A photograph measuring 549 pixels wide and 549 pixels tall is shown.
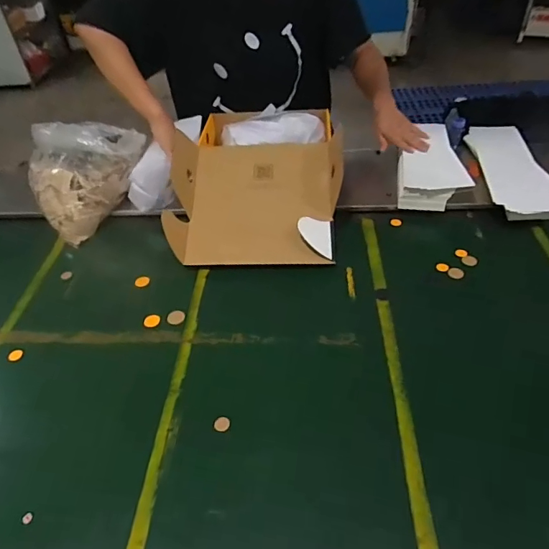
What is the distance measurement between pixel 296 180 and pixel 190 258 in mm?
289

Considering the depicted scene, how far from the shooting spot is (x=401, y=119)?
43.33 inches

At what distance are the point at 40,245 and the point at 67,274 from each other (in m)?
0.341

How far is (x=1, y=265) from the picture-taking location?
1.163m

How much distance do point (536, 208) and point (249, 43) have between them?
2.549ft

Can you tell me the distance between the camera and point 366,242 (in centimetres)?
96.0

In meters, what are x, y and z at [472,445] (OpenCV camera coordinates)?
(0.270, 0.234, 0.611)

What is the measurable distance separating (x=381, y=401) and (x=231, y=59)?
904 mm

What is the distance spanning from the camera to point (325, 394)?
2.609 ft

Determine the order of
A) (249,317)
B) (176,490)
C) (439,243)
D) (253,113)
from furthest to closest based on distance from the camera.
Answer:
(253,113)
(439,243)
(249,317)
(176,490)

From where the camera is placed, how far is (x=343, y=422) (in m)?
0.770

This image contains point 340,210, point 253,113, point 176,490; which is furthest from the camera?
point 253,113

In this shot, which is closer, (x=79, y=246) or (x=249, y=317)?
(x=249, y=317)

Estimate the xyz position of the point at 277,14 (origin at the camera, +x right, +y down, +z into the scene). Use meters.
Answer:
(0.008, -0.619, 1.066)

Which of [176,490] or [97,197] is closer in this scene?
[176,490]

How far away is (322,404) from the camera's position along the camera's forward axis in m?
0.794

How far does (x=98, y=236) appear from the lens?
104.6 cm

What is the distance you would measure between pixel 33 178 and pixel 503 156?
3.603 ft

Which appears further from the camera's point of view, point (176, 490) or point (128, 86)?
point (128, 86)

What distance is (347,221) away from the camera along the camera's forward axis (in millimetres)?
1020

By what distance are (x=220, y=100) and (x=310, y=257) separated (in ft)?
1.861

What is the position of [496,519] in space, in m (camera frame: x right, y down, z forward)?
(0.280, 0.310, 0.565)

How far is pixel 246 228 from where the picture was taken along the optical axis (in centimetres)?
94.3
